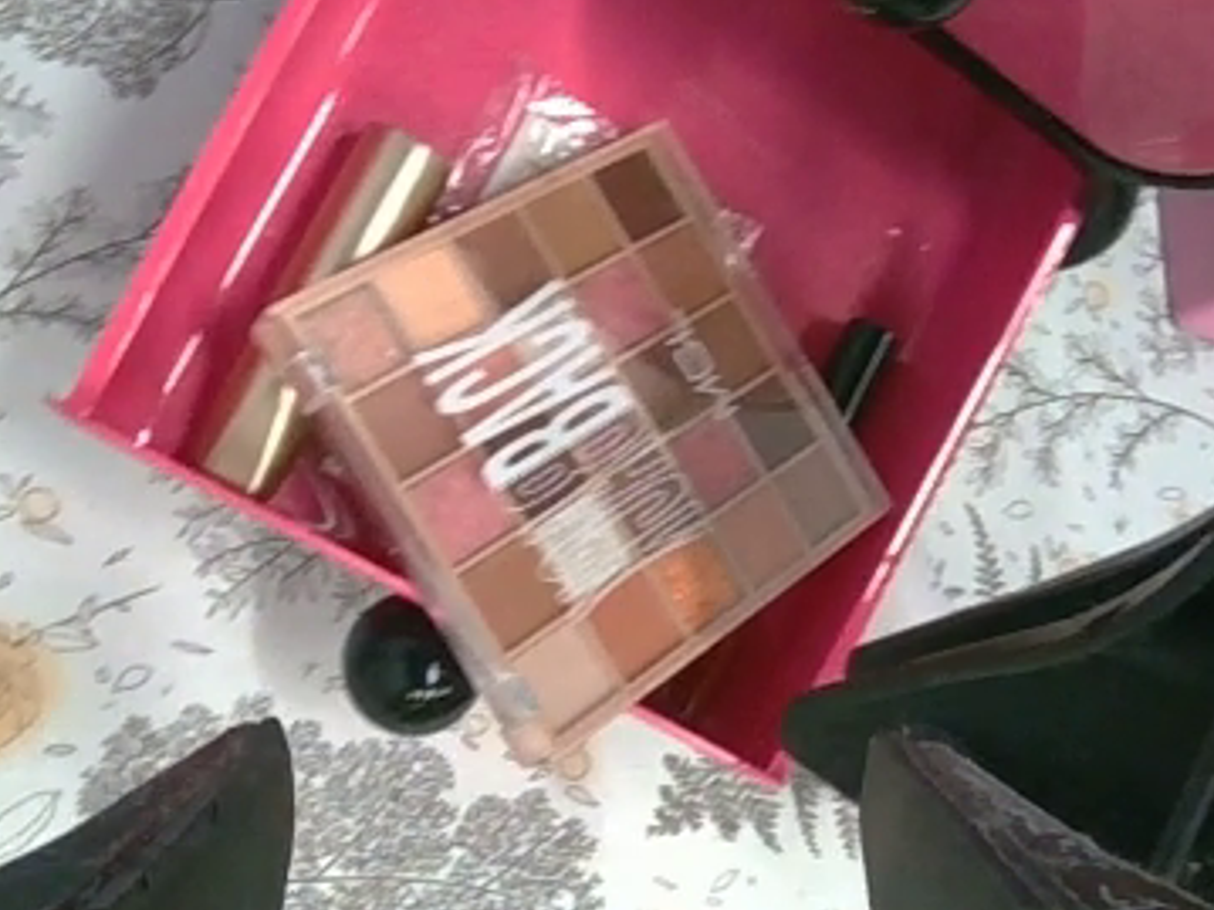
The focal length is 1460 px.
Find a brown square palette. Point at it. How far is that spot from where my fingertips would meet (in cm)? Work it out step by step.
Where the fingertips would meet: pixel (577, 774), depth: about 14.9 cm
Brown square palette: pixel (586, 438), depth: about 29.7 cm
Ahead = object depth - fingertip depth = 29.7 - 14.9 = 14.8 cm
Right of the fingertips: about 0.0 cm
Down from the fingertips: about -5.0 cm
Distance = sqrt(ahead^2 + right^2 + down^2) = sqrt(14.8^2 + 0.0^2 + (-5.0)^2) = 15.6 cm
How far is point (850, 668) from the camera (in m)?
0.291
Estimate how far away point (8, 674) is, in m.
0.321
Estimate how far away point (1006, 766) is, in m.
0.252
